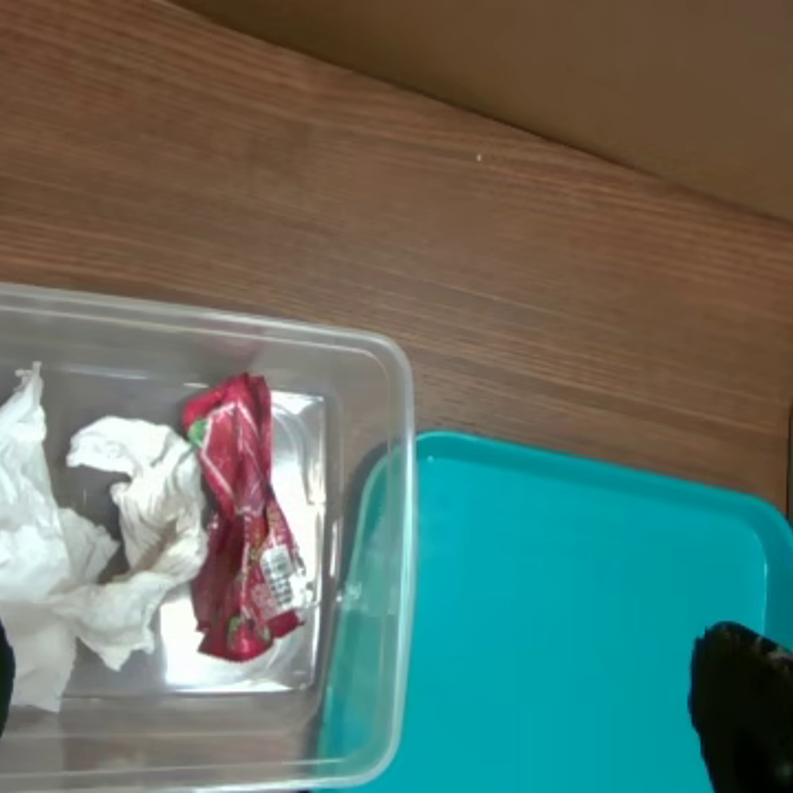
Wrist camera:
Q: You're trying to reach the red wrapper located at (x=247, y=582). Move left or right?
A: left
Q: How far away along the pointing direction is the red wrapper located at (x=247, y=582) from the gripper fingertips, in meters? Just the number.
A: 0.199
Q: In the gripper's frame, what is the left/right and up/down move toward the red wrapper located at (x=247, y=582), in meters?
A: left by 0.052; down by 0.158
